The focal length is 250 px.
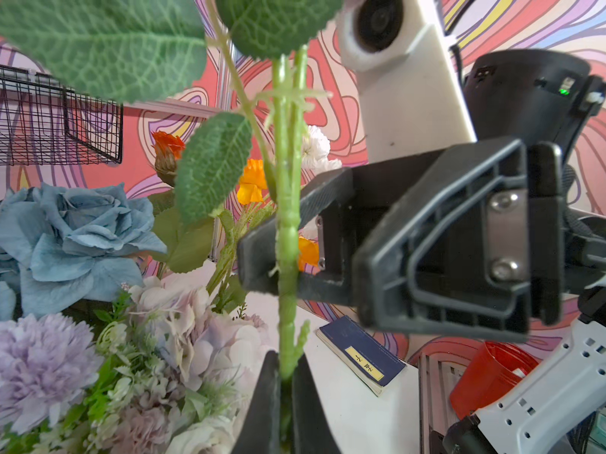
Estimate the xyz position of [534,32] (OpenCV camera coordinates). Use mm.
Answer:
(406, -323, 481)

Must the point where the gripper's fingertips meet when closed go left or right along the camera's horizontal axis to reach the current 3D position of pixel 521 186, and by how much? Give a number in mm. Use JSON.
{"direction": "right", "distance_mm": 84}

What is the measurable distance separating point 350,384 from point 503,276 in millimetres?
558

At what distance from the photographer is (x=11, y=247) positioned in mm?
128

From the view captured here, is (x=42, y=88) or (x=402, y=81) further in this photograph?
(x=42, y=88)

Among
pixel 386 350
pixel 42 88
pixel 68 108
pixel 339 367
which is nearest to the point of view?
pixel 42 88

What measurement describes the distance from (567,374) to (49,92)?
2.683ft

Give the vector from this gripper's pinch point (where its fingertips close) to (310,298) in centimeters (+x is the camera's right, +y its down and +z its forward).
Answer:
(1.1, -2.3, 0.9)

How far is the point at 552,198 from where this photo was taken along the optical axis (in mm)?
99

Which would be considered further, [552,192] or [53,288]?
[53,288]

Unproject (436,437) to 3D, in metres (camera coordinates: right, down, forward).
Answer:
(0.241, 0.362, 0.494)

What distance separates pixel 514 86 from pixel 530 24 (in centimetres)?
50.5

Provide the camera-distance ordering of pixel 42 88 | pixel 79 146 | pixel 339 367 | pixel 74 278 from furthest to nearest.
pixel 339 367, pixel 79 146, pixel 42 88, pixel 74 278

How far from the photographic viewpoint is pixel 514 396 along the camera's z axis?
1.192 ft

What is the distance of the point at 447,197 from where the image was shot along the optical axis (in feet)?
0.25

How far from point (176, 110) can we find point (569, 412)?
845mm

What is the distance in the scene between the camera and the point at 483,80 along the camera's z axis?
6.39 inches

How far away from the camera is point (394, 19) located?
10.8cm

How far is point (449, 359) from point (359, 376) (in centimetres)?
26.9

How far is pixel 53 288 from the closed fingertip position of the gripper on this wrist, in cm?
14.3

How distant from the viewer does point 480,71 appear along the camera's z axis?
16.5 cm

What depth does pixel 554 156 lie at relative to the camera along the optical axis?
9.9cm

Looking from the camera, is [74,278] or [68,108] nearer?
[74,278]

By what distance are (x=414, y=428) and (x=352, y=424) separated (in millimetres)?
127

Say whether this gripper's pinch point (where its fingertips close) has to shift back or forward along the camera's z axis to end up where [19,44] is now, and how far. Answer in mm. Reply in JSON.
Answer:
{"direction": "back", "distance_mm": 49}

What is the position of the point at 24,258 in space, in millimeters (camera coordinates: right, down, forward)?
(-156, 16, 129)

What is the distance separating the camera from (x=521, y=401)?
35.7 centimetres
